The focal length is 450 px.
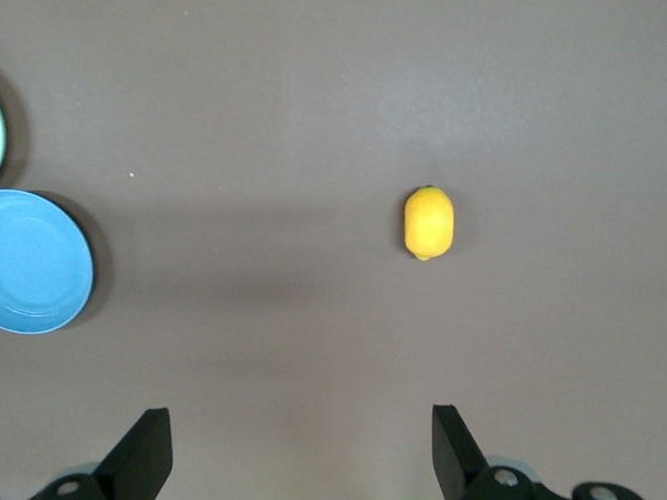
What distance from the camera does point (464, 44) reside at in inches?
20.79

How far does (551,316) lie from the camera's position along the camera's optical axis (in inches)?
23.49

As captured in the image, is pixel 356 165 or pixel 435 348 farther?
pixel 435 348

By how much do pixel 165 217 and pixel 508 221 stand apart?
17.46 inches

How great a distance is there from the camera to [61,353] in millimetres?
634

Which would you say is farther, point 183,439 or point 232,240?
point 183,439

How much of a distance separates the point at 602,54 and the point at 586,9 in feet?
0.180

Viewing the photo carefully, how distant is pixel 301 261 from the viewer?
1.944ft

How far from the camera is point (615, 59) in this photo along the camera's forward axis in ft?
1.725

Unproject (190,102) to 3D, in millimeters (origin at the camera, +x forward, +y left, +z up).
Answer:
(553, 178, 184)

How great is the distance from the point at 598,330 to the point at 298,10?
0.562 metres

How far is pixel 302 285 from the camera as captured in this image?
0.599 m

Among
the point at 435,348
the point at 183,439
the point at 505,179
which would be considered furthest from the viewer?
the point at 183,439

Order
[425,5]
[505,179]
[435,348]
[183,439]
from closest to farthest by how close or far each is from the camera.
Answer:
[425,5] → [505,179] → [435,348] → [183,439]

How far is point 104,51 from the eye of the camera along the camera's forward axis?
0.544 metres

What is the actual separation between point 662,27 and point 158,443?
0.659 metres

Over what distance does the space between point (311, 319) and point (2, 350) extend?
0.451 meters

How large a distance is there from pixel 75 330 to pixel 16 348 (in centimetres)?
9.6

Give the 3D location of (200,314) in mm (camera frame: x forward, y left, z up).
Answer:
(614, 183, -89)

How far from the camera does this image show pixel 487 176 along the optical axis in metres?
0.560

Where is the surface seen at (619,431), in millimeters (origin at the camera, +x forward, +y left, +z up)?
(629, -405, -258)

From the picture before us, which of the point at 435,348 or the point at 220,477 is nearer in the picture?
the point at 435,348

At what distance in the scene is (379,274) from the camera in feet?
1.945
